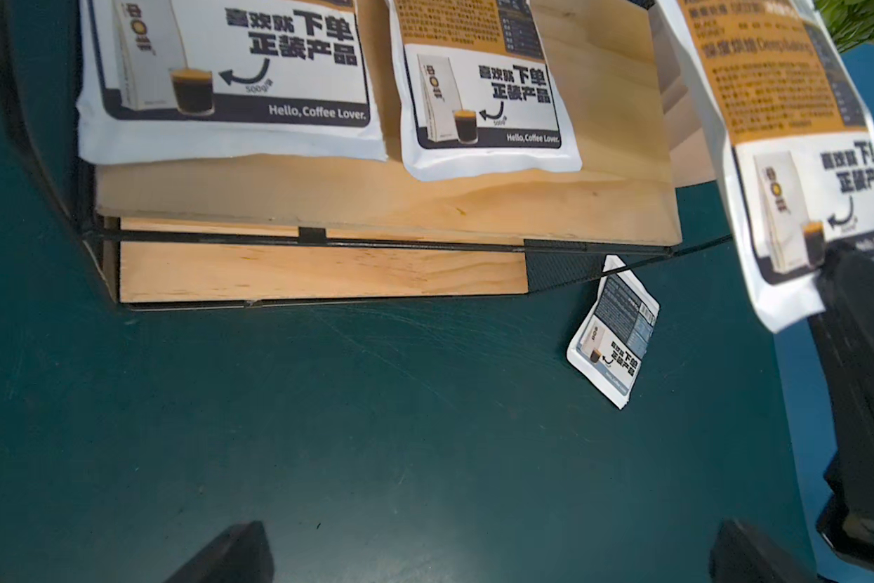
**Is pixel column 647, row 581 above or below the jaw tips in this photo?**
below

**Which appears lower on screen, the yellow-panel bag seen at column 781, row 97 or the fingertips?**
the fingertips

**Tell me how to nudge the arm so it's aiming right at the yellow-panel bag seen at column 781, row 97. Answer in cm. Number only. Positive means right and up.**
+9.2, +6.1

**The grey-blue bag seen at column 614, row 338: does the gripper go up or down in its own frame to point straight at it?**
down

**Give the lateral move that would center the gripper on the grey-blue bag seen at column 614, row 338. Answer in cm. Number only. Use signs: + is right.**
+12.0

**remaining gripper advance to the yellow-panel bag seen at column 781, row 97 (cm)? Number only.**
9.2

